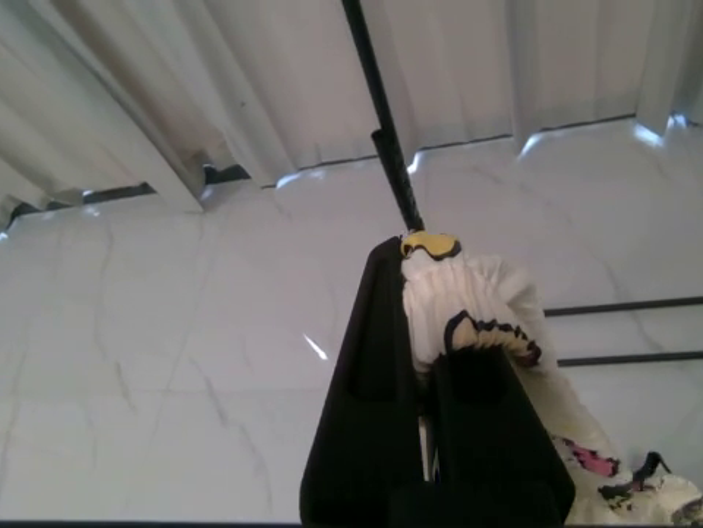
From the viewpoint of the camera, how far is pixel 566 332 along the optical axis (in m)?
1.194

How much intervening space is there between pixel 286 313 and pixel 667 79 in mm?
1313

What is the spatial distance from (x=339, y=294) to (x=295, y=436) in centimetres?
44.3

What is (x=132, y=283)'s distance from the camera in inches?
70.71

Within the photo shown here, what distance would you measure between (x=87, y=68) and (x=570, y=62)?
146.9 centimetres

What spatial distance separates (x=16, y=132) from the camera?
1.832 meters

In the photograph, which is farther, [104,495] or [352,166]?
[352,166]

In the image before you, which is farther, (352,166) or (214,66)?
(352,166)

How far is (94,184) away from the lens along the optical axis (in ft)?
6.728

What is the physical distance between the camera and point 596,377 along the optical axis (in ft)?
3.640

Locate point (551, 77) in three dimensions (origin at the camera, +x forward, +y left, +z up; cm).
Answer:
(143.1, -61.5, 57.2)

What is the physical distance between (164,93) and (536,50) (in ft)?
3.980

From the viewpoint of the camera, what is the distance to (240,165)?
1.785 m

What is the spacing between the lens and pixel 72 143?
184.8cm

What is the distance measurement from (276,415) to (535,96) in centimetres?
124.9

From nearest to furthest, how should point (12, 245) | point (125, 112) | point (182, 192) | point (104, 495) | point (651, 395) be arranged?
point (651, 395) → point (104, 495) → point (125, 112) → point (182, 192) → point (12, 245)

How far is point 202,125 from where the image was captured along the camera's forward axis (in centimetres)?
175.8

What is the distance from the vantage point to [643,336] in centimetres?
112.6

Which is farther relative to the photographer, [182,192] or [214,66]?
[182,192]

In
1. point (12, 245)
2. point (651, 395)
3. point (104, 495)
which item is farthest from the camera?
point (12, 245)

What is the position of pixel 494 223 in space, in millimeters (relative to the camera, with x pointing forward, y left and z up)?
(1456, -444, 123)

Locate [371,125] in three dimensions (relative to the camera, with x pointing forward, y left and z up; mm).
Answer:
(1650, -72, 479)

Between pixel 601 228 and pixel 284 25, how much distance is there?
1.085 m
